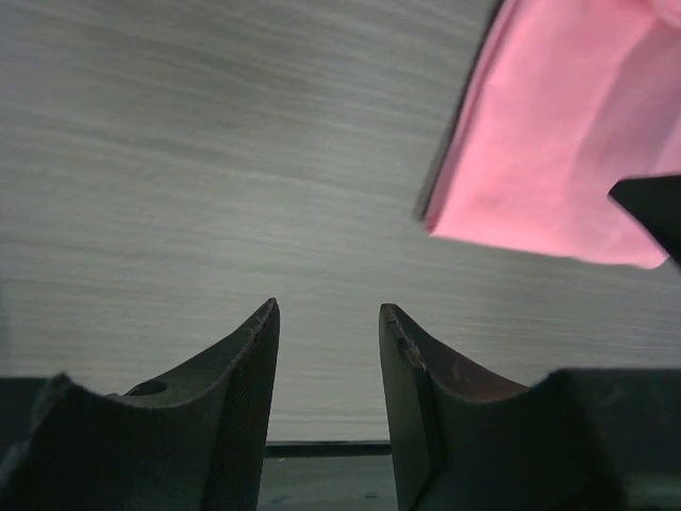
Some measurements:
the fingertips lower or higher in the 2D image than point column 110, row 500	higher
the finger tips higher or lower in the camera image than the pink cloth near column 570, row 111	lower
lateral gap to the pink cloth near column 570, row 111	right 15 centimeters
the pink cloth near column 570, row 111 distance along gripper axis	15 centimeters
